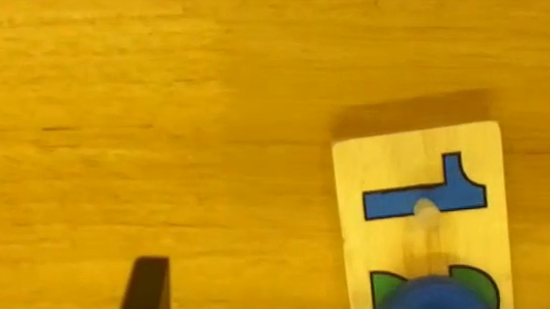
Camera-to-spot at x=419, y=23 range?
It's about 9.6 inches away.
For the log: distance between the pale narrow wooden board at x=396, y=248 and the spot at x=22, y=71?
Close to 5.6 inches.
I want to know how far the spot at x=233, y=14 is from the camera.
Close to 9.7 inches.
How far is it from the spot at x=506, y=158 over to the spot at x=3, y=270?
Straight line: 7.2 inches.
